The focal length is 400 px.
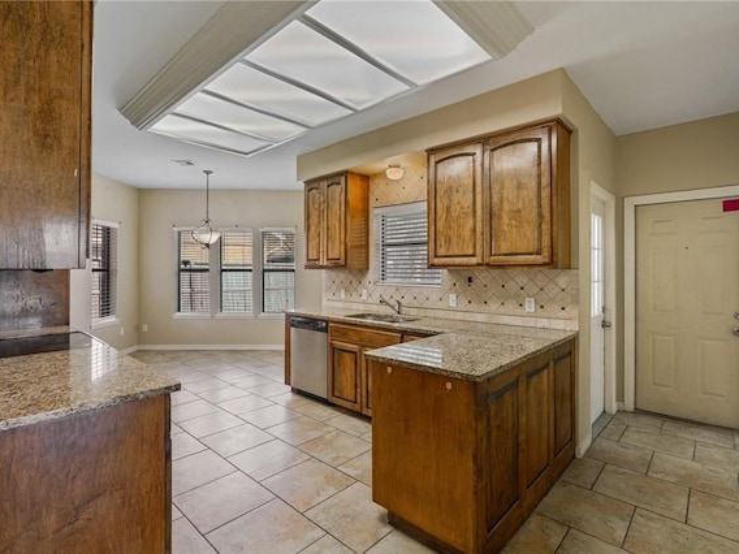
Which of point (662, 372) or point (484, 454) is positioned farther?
point (662, 372)

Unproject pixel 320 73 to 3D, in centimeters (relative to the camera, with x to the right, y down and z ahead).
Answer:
(-30, -126, 247)

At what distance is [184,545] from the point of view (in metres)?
2.02

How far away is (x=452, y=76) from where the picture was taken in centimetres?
255

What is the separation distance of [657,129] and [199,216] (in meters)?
6.50

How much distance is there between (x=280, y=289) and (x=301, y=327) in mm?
2949

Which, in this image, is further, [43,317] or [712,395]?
[712,395]

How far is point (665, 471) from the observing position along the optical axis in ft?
9.12

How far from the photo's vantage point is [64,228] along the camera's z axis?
1337mm

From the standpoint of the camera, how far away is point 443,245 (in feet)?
11.1

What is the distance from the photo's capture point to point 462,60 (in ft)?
7.81

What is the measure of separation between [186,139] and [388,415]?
2998mm

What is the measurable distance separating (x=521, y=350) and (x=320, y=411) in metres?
2.33

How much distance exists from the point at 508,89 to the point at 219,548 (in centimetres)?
339

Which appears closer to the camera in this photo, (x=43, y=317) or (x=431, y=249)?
(x=43, y=317)

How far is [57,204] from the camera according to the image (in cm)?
132

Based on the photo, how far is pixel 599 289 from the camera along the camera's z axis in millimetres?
3702

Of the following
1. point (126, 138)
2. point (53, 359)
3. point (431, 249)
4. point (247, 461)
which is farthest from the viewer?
point (126, 138)

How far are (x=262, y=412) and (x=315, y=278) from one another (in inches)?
133

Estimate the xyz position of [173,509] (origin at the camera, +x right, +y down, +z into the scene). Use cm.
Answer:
(-115, 137, 234)

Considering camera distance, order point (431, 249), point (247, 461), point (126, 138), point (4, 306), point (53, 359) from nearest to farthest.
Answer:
1. point (53, 359)
2. point (4, 306)
3. point (247, 461)
4. point (431, 249)
5. point (126, 138)

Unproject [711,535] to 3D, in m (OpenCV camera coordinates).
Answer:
(1.80, 1.36, 2.12)

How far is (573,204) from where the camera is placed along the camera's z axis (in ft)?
9.59
